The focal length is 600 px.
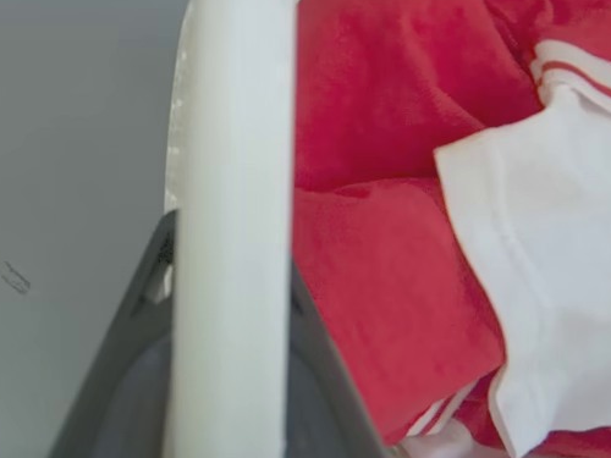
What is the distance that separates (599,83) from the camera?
0.171 metres

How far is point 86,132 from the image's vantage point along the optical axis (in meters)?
0.375

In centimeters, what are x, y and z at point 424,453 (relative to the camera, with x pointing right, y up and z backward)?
(3.8, -7.4, -21.0)

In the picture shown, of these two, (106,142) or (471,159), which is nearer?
(471,159)

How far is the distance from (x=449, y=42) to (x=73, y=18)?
286 mm

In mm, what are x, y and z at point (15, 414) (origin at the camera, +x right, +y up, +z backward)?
(-184, -120, -361)

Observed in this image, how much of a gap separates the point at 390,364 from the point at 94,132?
11.28 inches

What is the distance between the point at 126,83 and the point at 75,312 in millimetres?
157

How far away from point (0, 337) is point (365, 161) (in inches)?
11.56

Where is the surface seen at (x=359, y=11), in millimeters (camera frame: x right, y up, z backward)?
(14, 59, -163)

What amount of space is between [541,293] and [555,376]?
29mm

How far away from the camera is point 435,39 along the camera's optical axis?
16.7 centimetres

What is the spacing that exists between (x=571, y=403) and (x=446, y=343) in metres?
0.054

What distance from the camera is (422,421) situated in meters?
0.201

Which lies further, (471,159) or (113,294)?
(113,294)

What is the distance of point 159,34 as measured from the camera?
1.279ft

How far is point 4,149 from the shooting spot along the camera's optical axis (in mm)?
351

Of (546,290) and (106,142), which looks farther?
(106,142)

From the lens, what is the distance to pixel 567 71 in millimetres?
169

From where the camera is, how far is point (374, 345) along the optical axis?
0.521 ft

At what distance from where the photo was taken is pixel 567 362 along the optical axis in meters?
0.188
